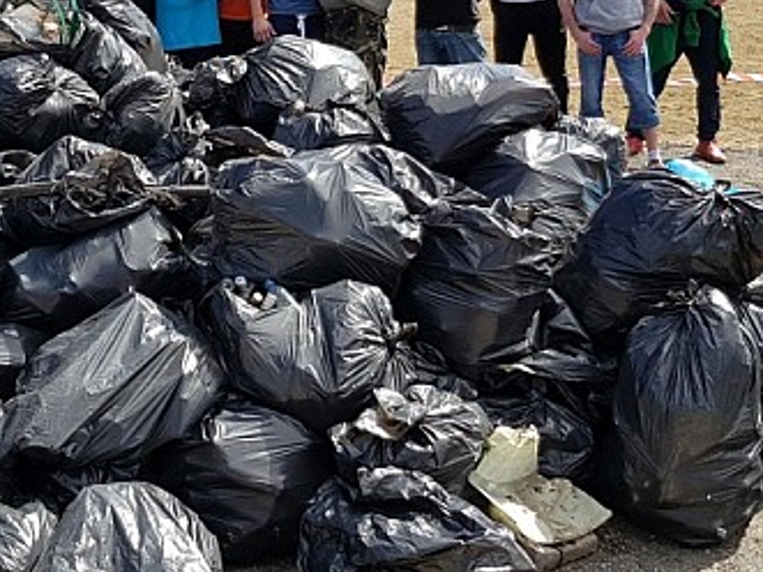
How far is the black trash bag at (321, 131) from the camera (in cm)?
451.6
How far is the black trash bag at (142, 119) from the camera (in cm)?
460.2
